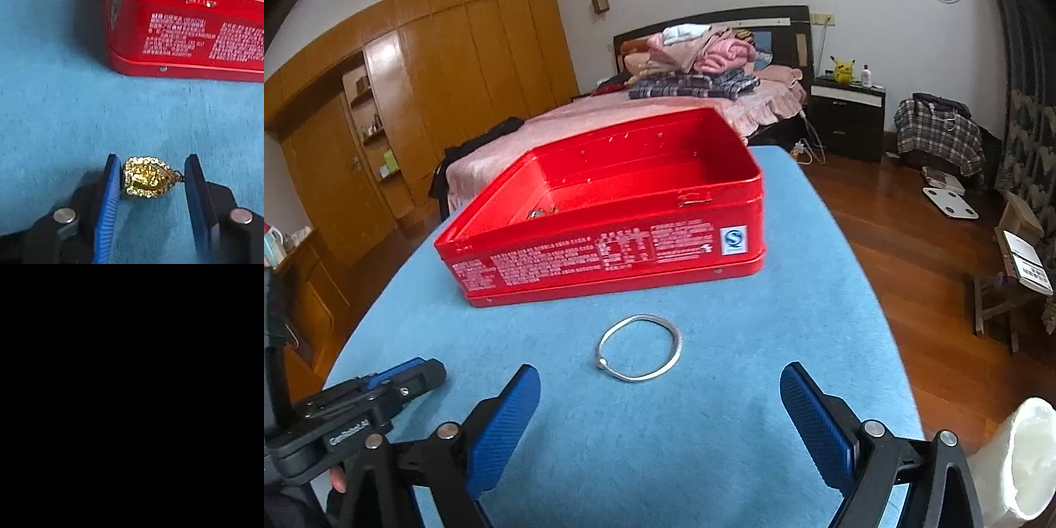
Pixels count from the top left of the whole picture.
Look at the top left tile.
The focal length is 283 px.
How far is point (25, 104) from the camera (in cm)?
14.7
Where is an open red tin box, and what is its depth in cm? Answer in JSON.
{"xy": [234, 15], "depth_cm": 15.6}
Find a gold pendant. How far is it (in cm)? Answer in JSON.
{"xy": [147, 178], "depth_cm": 12.0}
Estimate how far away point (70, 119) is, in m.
0.15
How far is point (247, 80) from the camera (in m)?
0.20
